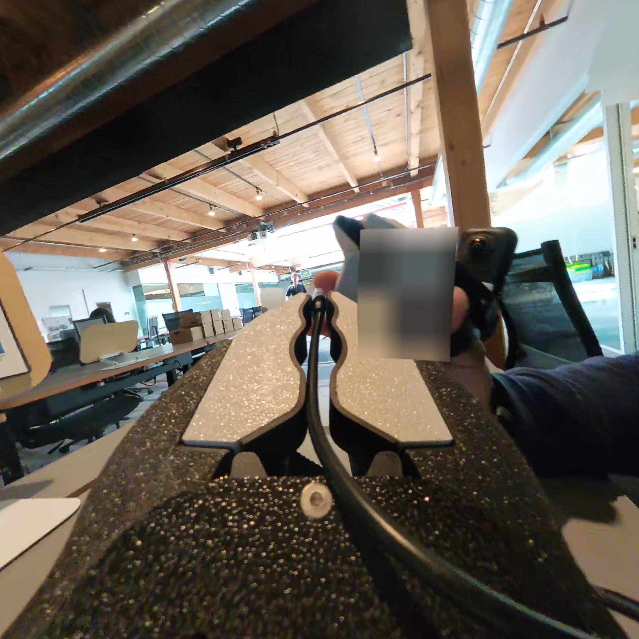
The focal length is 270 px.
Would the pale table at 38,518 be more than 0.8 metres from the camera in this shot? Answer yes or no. no
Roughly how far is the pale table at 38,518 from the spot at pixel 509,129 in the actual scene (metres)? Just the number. 5.347
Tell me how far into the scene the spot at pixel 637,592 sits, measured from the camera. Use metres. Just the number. 0.155
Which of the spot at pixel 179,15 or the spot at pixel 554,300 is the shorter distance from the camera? spot at pixel 554,300
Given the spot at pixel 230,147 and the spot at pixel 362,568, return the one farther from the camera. spot at pixel 230,147
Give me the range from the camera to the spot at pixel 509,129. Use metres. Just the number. 3.719
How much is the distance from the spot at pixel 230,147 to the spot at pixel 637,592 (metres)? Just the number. 4.556
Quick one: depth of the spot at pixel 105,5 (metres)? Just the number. 2.028
